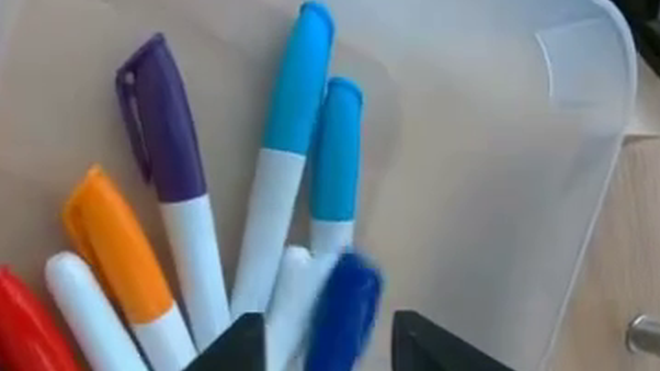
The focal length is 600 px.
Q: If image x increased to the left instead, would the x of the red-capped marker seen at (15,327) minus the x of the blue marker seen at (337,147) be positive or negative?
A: Positive
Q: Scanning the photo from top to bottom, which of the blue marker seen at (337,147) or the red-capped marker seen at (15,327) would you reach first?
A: The blue marker
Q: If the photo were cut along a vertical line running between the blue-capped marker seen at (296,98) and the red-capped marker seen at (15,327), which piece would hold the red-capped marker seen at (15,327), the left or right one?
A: Left
